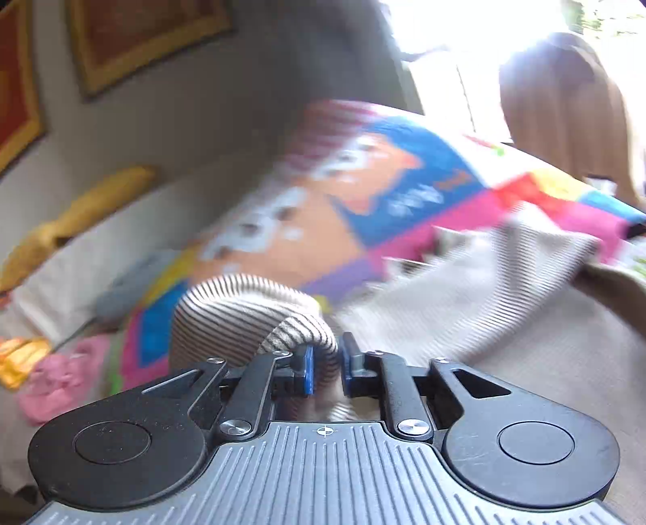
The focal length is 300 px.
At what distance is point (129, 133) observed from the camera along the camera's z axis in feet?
2.916

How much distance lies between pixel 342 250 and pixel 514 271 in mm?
170

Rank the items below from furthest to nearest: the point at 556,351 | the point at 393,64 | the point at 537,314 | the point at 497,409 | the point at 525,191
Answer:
the point at 393,64 → the point at 525,191 → the point at 537,314 → the point at 556,351 → the point at 497,409

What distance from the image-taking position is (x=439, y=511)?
1.39 inches

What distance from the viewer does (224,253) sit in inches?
13.29

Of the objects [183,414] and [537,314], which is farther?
[537,314]

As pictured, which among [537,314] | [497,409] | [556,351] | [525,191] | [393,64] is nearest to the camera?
[497,409]

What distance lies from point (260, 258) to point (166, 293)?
5.34 inches

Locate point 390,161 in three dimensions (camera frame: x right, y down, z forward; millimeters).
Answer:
(83, -135, 356)

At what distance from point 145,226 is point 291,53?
80.9cm

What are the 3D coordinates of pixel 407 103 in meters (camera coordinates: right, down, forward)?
(0.181, -0.354, 0.562)

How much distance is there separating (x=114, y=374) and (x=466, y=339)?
1.227ft

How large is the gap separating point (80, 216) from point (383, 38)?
3.304 ft

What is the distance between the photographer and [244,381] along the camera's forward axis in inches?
3.28

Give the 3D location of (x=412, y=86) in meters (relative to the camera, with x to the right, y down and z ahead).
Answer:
(0.188, -0.389, 0.539)

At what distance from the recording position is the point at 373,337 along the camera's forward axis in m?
0.216

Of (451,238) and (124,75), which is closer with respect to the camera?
(451,238)

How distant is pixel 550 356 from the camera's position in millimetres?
165

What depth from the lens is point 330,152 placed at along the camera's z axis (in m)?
0.425

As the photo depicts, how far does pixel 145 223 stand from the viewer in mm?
829

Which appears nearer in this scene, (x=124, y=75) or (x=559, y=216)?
(x=559, y=216)

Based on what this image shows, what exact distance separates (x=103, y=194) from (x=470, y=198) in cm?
99.7

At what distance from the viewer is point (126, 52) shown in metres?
0.774
